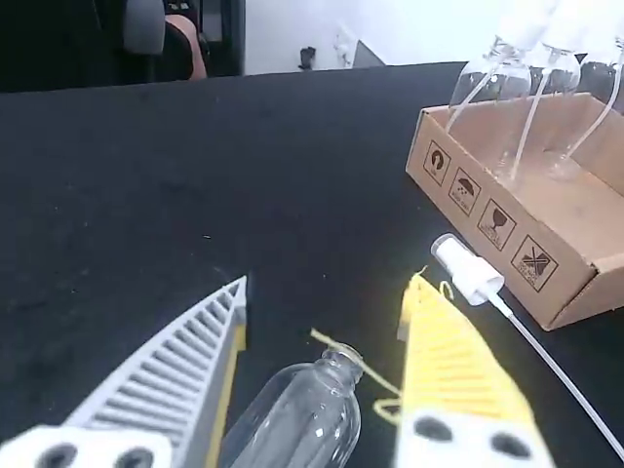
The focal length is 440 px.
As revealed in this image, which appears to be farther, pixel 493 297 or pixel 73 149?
pixel 73 149

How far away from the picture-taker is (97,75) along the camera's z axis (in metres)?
0.73

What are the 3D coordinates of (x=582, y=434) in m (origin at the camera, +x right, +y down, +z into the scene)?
(0.138, 0.100, 0.214)

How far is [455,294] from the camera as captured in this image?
0.28 meters

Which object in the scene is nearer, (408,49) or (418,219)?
(418,219)

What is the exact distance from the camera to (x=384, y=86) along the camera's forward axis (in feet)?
1.71

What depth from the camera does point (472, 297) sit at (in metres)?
0.27

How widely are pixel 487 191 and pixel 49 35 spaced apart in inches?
26.79

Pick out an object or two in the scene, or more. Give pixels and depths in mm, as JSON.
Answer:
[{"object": "box", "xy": [497, 224], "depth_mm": 280}]

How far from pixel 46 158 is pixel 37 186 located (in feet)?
0.14

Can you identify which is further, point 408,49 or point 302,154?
point 408,49

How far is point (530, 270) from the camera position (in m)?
0.26

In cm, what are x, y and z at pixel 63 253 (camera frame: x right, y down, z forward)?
(-15.3, 1.7, 29.2)

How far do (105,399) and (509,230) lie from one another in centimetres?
25.1

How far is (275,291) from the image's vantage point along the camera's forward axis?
0.904 feet

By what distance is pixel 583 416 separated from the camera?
0.22m

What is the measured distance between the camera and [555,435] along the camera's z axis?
0.21 m

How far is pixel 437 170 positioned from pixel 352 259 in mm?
100
